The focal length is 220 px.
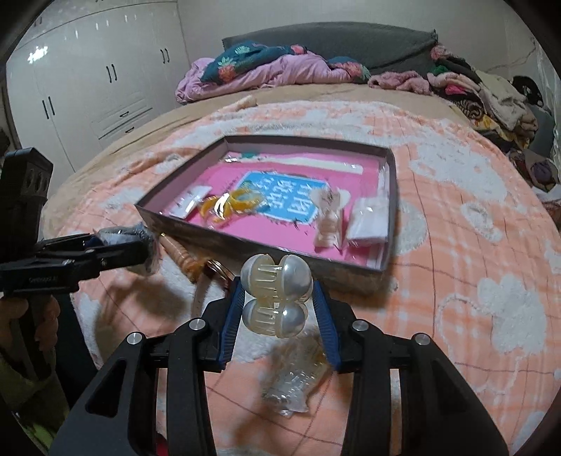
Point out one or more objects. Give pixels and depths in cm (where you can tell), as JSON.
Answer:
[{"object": "shallow dark box", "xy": [259, 248], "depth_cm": 17.3}, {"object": "yellow ring", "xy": [228, 205]}, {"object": "clear packet", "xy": [295, 382]}]

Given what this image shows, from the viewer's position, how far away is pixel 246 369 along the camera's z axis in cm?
13.9

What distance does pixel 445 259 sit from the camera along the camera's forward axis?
0.165 m

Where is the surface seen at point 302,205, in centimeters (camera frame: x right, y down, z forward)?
(2.8, -3.0, 25.5)

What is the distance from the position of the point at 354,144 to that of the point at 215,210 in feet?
0.740

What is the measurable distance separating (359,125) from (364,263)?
422 millimetres

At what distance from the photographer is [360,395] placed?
0.141ft

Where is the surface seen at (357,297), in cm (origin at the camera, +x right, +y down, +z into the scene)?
(6.7, 5.6, 16.7)

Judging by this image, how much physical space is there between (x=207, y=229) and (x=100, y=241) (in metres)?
0.118

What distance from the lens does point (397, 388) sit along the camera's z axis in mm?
103

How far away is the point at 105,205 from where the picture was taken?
34.5 cm

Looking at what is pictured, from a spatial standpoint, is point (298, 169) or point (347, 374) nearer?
point (347, 374)

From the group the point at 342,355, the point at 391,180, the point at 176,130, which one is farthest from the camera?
the point at 176,130

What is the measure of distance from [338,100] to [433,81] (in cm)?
120.8

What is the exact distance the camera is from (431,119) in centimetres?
49.9

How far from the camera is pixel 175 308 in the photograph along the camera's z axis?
0.600ft

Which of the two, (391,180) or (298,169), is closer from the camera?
(391,180)

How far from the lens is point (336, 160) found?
31.9cm
